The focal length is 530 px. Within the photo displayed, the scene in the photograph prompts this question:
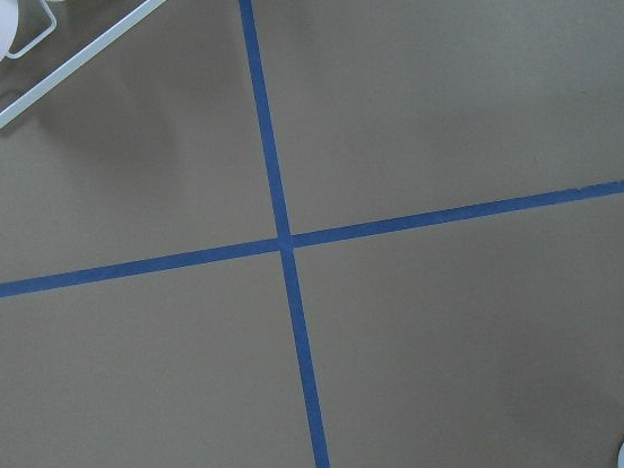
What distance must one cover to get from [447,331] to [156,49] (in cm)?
31.3

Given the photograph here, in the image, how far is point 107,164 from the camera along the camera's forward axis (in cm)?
39.8

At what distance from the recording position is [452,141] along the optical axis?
1.361 feet

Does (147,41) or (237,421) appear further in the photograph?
(147,41)

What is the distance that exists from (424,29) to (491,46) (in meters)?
0.06

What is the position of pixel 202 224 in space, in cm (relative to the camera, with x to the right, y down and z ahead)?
(-8.2, -0.7, 39.7)

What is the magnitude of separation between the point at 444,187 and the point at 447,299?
0.283 ft

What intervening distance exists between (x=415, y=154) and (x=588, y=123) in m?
0.14

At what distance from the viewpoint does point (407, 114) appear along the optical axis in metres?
0.42

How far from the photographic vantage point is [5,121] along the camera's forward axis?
39.4 cm

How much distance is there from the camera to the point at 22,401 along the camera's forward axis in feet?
1.23

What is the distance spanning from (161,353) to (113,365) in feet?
0.12

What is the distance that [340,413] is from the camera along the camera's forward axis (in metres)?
0.39

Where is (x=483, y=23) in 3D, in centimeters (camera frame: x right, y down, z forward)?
(14.0, -17.2, 42.9)

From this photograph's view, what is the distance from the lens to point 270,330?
0.39 meters

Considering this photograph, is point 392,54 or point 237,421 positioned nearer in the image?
point 237,421

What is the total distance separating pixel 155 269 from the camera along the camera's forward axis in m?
0.39

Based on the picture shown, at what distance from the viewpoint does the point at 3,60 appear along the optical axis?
1.313 ft

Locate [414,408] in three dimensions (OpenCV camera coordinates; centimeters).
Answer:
(7.5, 12.8, 38.9)

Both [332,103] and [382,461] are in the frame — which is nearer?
[382,461]
